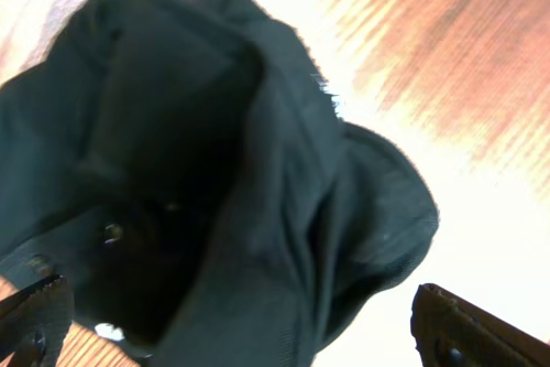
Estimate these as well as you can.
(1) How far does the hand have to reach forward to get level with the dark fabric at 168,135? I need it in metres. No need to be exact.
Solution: The gripper's remaining advance to be level with the dark fabric at 168,135 is 0.07 m.
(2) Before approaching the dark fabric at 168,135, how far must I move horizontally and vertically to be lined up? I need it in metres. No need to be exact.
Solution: In the wrist camera view, aligning the jaws with the dark fabric at 168,135 takes a move of 0.03 m left and 0.02 m up.
